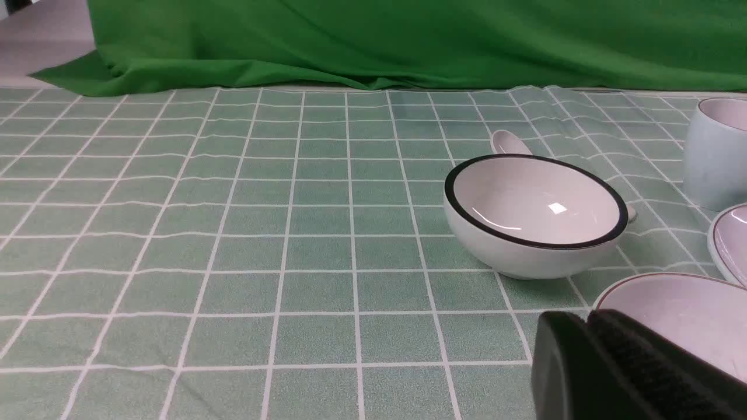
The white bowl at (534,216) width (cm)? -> roughly 11.1 centimetres
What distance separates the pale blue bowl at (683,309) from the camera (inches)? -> roughly 11.7 inches
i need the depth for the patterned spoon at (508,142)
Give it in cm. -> roughly 48.6 centimetres
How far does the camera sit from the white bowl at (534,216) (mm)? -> roughly 366 millimetres
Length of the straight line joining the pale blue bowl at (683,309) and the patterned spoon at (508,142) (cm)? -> roughly 22.9 centimetres
